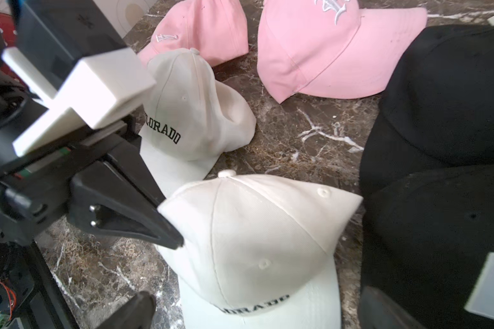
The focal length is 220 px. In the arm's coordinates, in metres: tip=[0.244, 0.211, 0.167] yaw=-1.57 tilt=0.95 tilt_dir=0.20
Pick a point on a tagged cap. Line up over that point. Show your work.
Tagged cap: at (260, 226)
Where the gripper would land: (298, 295)
Offset right in the image ~ -0.008 m
Offset up in the image ~ 0.039 m
Image right, in the arm's axes = (cos(yaw), sin(yaw)) = (cos(-1.57), sin(-1.57)) = (0.001, -1.000)
Image up, in the arm's axes = (-sin(yaw), cos(yaw)) = (1.000, 0.001)
Move = offset right * image right + offset up * image up = -0.008 * (0.001, -1.000) + 0.039 * (1.000, 0.001) = (0.039, 0.008) m
New position = tip + move = (0.244, 0.211) + (0.039, 0.008) = (0.283, 0.219) m
Length of the move = sqrt(0.039**2 + 0.008**2) = 0.040 m
Lined up before the move (within 0.02 m)? 0.040 >= 0.02, so no
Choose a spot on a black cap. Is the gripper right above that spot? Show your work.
Black cap: at (473, 104)
Where the gripper would land: (298, 295)
Offset right in the image ~ 0.169 m
Offset up in the image ~ 0.142 m
Image right, in the arm's axes = (cos(yaw), sin(yaw)) = (cos(-1.57), sin(-1.57)) = (0.001, -1.000)
Image up, in the arm's axes = (-sin(yaw), cos(yaw)) = (1.000, 0.001)
Move = offset right * image right + offset up * image up = 0.169 * (0.001, -1.000) + 0.142 * (1.000, 0.001) = (0.142, -0.169) m
New position = tip + move = (0.244, 0.211) + (0.142, -0.169) = (0.386, 0.042) m
Length of the move = sqrt(0.142**2 + (-0.169)**2) = 0.221 m
Lined up (within 0.02 m)? 0.221 >= 0.02, so no
